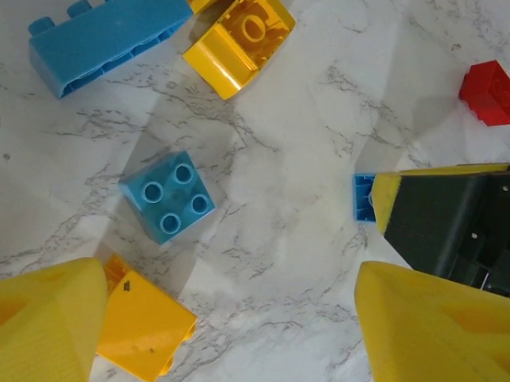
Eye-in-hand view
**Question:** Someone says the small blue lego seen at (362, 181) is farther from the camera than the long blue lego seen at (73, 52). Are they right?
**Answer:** yes

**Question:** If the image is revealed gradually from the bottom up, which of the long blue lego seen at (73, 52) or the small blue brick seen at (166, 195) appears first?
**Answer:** the small blue brick

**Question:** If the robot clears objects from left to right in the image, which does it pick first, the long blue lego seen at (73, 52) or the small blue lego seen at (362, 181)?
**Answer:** the long blue lego

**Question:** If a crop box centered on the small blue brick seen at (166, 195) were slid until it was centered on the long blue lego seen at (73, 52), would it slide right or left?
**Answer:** left

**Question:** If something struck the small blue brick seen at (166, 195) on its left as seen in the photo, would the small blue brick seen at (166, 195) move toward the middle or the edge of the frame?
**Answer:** the middle

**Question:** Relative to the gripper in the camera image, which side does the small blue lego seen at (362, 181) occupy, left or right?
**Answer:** right

